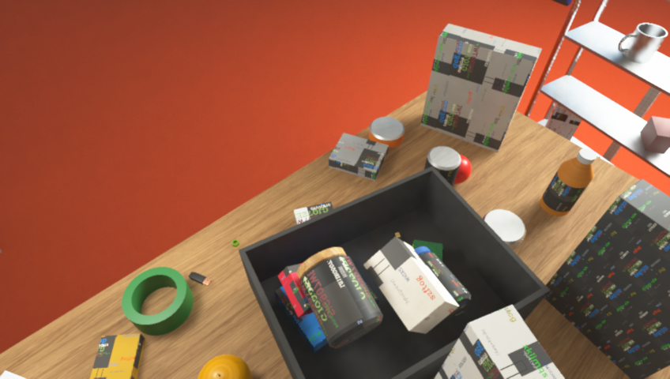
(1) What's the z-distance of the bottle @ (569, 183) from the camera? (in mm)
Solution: 824
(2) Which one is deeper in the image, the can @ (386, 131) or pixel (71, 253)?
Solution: pixel (71, 253)
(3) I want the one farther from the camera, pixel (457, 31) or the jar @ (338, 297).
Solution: pixel (457, 31)
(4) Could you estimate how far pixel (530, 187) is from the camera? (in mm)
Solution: 947
